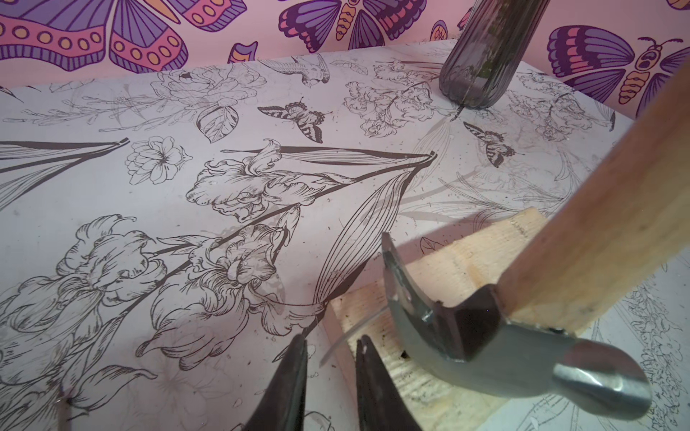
1. After a 1 in push forward along its pointing axis, is the end effector still shy of the wooden block at (470, 262)? Return JSON.
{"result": true}
2. The wooden block at (470, 262), left of the hand or right of it? Return JSON.
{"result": "right"}
